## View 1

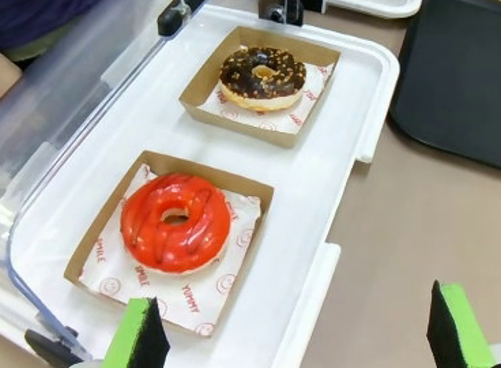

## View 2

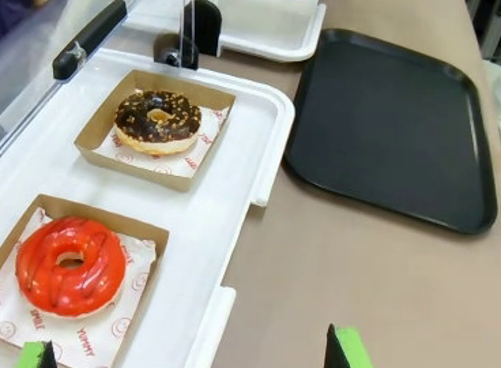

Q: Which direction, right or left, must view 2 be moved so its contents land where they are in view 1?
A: right
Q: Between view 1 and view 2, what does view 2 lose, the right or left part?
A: left
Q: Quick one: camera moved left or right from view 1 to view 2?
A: right
